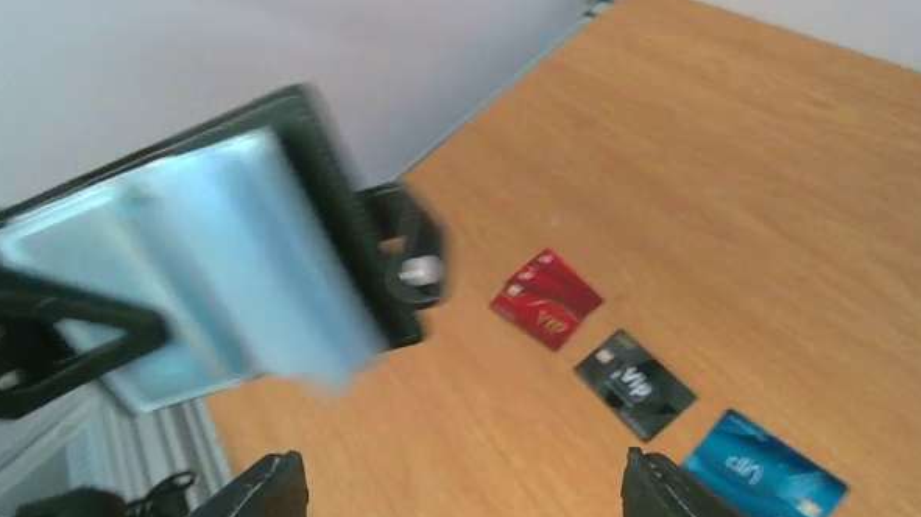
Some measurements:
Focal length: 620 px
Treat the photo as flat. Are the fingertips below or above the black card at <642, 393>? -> In the photo, the fingertips are below the black card at <642, 393>.
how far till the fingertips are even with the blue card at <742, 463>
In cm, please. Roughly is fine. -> 24 cm forward.
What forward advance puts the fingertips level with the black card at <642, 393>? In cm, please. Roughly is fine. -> 31 cm in the pointing direction.
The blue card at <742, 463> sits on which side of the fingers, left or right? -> Right.
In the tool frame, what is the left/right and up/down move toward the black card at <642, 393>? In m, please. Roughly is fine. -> Move the gripper 0.14 m to the right and 0.22 m down.
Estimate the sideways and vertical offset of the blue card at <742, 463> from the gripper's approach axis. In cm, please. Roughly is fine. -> The sideways and vertical offset from the gripper's axis to the blue card at <742, 463> is 19 cm to the right and 23 cm down.
